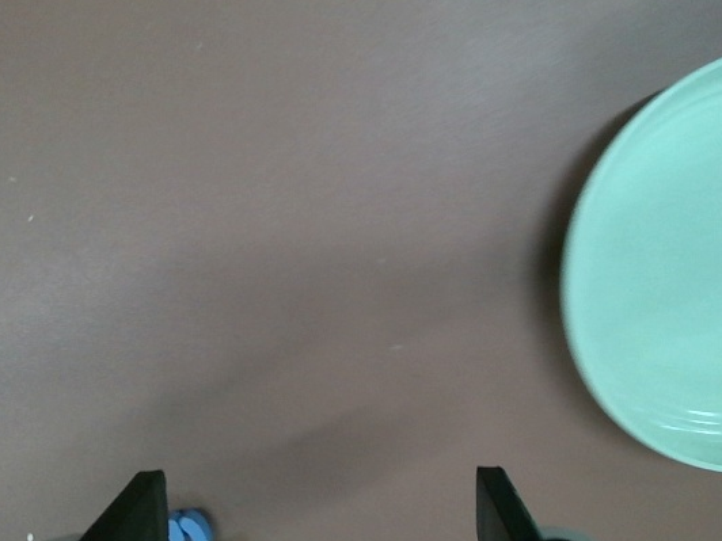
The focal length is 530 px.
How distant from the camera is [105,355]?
0.887ft

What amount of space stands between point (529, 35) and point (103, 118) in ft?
0.679

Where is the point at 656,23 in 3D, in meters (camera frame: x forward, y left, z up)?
(0.248, -0.138, 0.115)

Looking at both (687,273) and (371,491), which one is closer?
(687,273)

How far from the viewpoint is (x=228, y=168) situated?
25.7 cm

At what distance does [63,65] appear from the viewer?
250 millimetres

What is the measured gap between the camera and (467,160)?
10.11 inches

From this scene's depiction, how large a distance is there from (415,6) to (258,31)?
0.244 feet

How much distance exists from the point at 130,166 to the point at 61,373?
0.379 ft

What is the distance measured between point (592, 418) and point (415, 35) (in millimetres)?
213

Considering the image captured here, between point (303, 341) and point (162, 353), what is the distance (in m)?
0.074

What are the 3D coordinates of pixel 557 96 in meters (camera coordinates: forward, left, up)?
(0.252, -0.093, 0.083)

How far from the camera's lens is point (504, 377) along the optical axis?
27.2 centimetres

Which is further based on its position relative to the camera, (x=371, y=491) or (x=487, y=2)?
(x=371, y=491)

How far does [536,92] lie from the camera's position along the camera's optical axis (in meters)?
0.252

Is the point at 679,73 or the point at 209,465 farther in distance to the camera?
the point at 209,465

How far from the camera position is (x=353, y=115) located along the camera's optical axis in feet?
0.833

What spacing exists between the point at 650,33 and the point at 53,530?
403 millimetres

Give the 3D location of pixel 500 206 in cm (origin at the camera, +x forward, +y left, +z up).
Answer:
(26.0, -6.8, 3.1)

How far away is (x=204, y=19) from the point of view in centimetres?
24.7

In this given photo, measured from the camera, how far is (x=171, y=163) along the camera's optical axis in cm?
25.7
